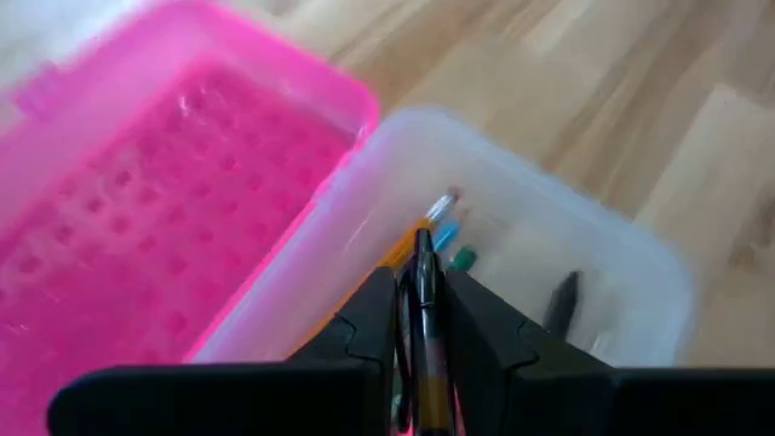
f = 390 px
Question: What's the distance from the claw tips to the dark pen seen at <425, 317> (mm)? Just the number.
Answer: 22

